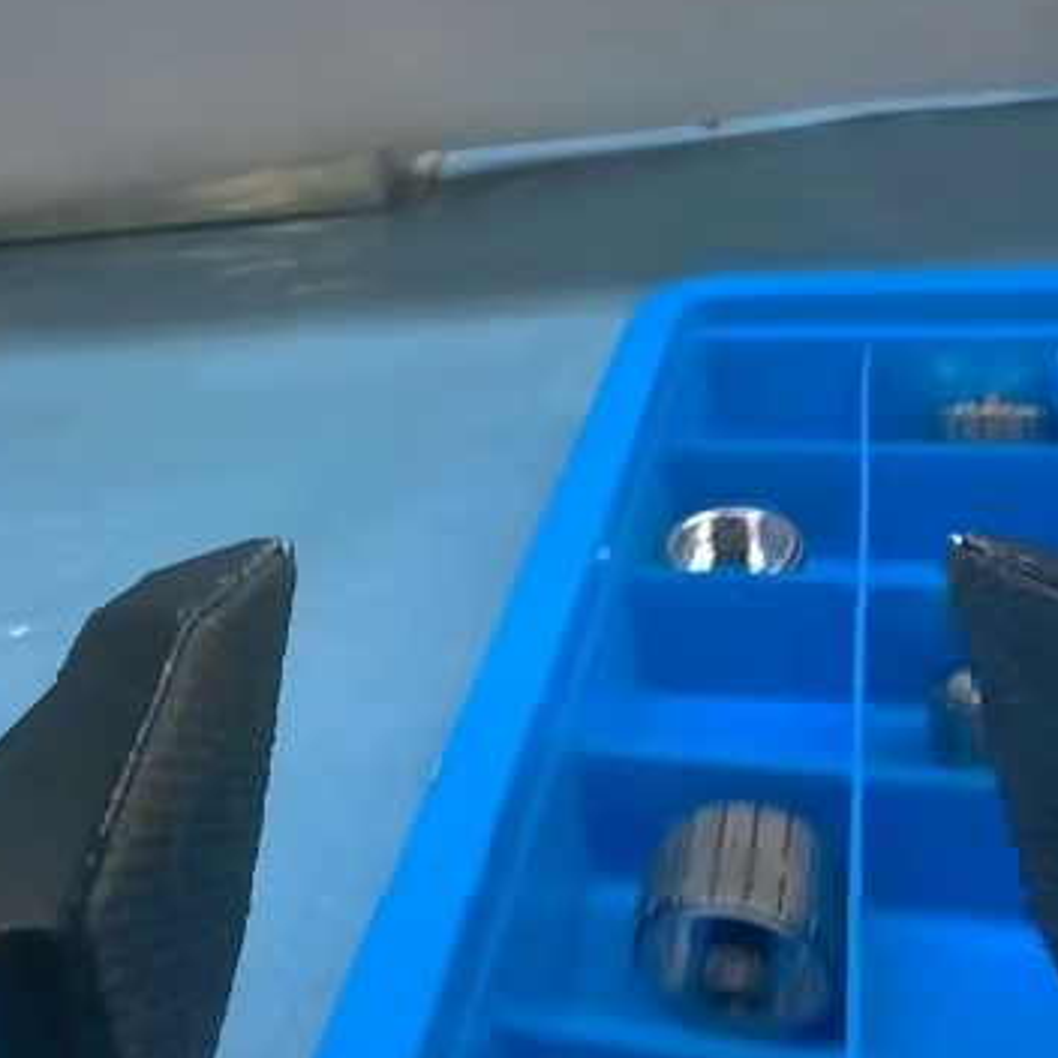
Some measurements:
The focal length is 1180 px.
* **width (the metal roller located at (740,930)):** 3 cm.
